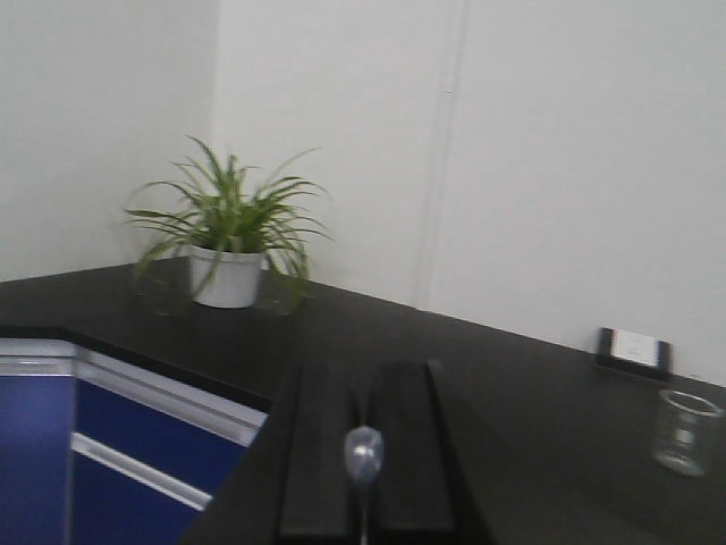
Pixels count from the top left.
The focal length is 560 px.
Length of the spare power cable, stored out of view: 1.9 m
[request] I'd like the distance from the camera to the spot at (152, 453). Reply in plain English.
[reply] 0.95 m.
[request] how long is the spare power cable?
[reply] 1.9 m
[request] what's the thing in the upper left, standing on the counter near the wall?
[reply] It's a green leafy plant in a white pot.
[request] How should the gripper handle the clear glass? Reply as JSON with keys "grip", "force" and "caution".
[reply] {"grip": "close around the sides of the body", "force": "light", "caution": "may be fragile, and clear walls can be hard for depth sensing"}
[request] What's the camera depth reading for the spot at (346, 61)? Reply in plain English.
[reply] It's about 1.54 m away.
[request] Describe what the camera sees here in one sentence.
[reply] A potted green plant stands on a black worktop over blue cabinet fronts, with a white wall behind, a small clear glass and a black-and-white block at the right, and dark gripper jaws in the foreground.
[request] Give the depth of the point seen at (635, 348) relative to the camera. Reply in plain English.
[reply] I'd say 1.26 m.
